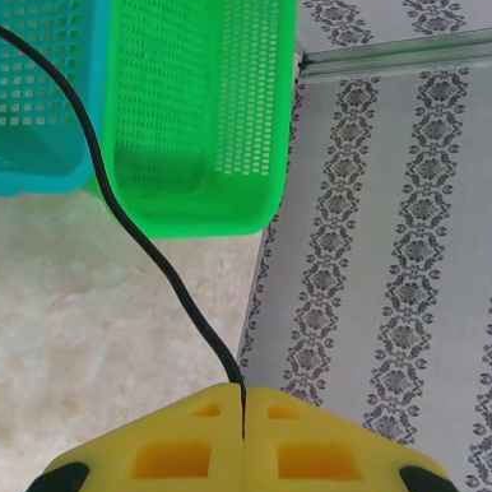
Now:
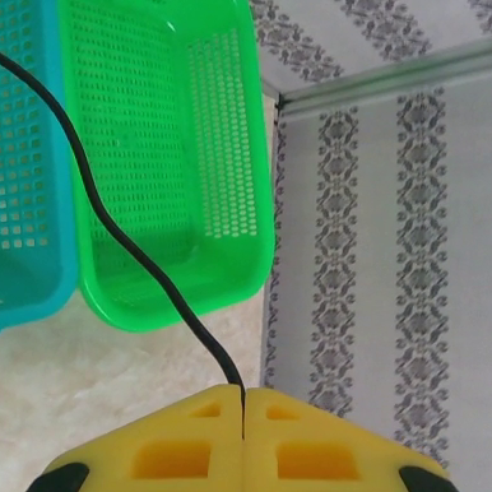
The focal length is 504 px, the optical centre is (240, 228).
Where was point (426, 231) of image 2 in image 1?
[429, 205]
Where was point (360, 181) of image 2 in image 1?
[371, 150]
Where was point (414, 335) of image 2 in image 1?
[402, 305]
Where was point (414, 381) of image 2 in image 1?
[395, 349]
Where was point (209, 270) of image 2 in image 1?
[215, 203]
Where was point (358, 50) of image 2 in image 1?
[392, 16]
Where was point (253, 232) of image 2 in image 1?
[264, 172]
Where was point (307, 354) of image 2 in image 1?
[292, 312]
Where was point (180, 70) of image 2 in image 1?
[216, 0]
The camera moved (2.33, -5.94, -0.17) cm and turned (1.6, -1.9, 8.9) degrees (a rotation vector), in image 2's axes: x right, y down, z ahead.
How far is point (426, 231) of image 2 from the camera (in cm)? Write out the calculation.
Same point in image 1: (429, 205)
Lens distortion: small
With the camera's turn undone = (429, 205) rotated by (-1.6, 1.9, -8.9) degrees = (443, 188)
Parallax in y = 188 - 231 = -43 px
Pixels from centre = 188 - 228 = -40 px
Depth = (focal length × move down - pixels from centre × move ahead) / parallax = (504 × (-5.94) - (-40) × (-0.17)) / (-43) = (-2993.76 - 6.8) / (-43) = -3000.56 / (-43) = 69.8 cm
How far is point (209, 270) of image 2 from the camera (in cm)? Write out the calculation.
Same point in image 1: (215, 203)
Lens distortion: small
With the camera's turn undone = (215, 203) rotated by (-1.6, 1.9, -8.9) degrees = (229, 220)
Parallax in y = 220 - 270 = -50 px
Pixels from centre = 220 - 228 = -8 px
Depth = (focal length × move down - pixels from centre × move ahead) / parallax = (504 × (-5.94) - (-8) × (-0.17)) / (-50) = (-2993.76 - 1.36) / (-50) = -2995.12 / (-50) = 59.9 cm
